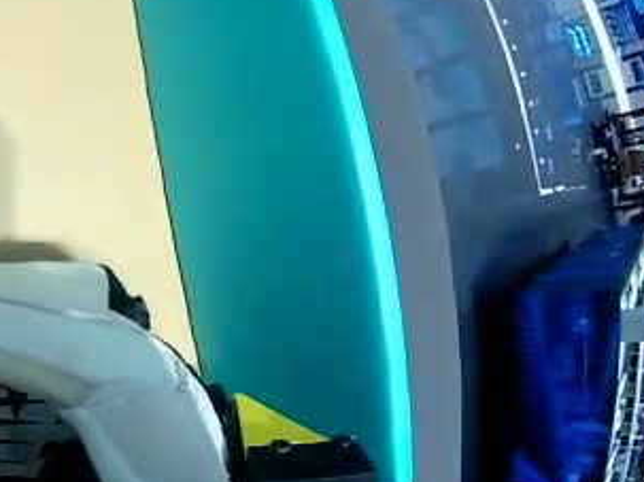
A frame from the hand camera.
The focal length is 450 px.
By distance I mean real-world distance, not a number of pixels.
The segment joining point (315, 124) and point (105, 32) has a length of 15.6 cm.
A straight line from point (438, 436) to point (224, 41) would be 38.8 cm long.
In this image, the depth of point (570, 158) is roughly 350.4 cm.
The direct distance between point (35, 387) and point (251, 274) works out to 12.7 cm.
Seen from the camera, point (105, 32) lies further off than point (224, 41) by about 4.2 cm.
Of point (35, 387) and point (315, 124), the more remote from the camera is point (315, 124).
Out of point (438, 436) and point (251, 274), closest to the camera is point (251, 274).
